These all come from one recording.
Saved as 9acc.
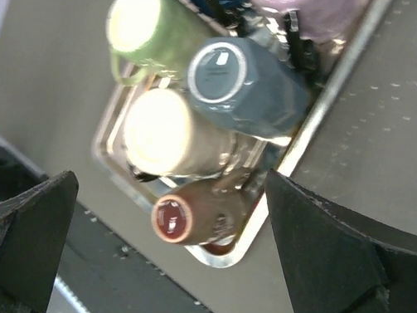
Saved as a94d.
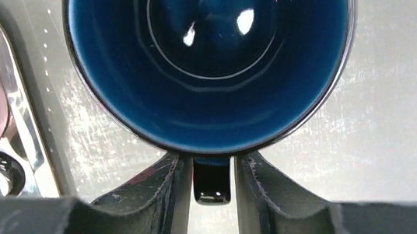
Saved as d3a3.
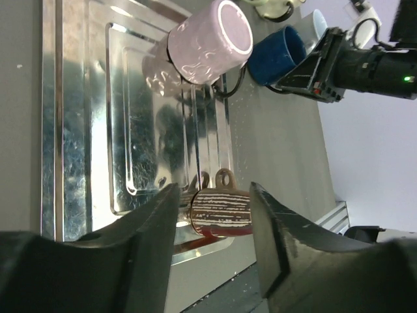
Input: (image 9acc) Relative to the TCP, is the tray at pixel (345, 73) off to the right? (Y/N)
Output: Y.
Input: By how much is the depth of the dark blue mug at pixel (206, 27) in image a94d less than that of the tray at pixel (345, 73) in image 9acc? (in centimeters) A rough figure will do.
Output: 14 cm.
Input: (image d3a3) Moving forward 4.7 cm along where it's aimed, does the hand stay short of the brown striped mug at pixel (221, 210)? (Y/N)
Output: Y.
